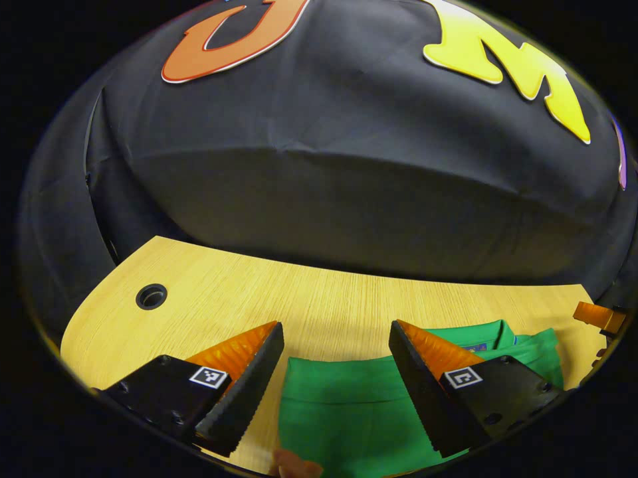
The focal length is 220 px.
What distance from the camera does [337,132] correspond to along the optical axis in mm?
193

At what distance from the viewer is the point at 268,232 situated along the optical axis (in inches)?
11.34

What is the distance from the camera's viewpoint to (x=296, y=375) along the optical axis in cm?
15.3

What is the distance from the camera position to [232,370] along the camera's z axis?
78 millimetres

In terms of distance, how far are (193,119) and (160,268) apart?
0.248m

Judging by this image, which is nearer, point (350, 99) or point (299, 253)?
point (350, 99)

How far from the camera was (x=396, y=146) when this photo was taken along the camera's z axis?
18.6 centimetres

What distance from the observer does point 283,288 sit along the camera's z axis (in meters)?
0.253

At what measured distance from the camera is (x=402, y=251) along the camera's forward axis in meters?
0.260

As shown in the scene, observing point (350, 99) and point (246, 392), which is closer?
point (246, 392)

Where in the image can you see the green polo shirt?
(347, 408)

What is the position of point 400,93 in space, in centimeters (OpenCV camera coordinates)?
(7.8, -17.1, 15.6)

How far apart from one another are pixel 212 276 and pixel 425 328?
27.8 cm

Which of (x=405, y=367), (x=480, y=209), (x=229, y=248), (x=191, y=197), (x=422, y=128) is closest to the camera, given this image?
(x=405, y=367)

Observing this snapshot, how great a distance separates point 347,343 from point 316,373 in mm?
48

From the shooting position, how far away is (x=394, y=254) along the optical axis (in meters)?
0.266

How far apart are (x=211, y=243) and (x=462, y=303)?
1.319ft

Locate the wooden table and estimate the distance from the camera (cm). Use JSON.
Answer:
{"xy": [214, 299], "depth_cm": 22.6}

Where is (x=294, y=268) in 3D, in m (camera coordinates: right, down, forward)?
(-0.035, 0.046, 0.289)
